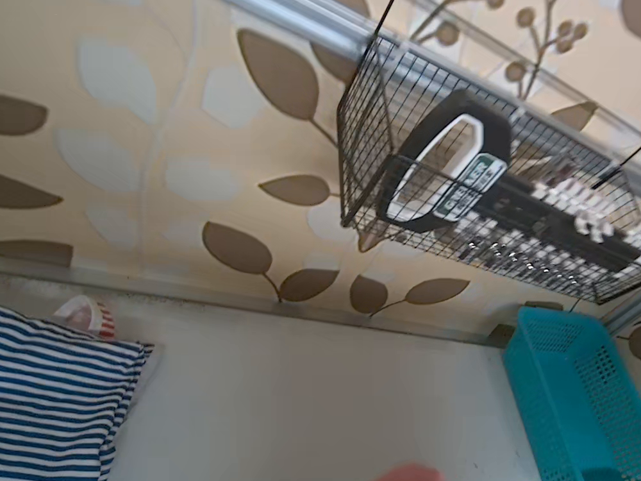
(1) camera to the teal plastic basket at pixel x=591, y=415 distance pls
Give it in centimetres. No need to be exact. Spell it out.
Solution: seventy-six centimetres
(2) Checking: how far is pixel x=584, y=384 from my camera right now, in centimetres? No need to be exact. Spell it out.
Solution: eighty centimetres
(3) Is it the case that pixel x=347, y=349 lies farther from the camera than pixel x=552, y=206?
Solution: yes
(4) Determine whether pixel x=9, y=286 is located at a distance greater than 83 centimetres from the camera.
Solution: no
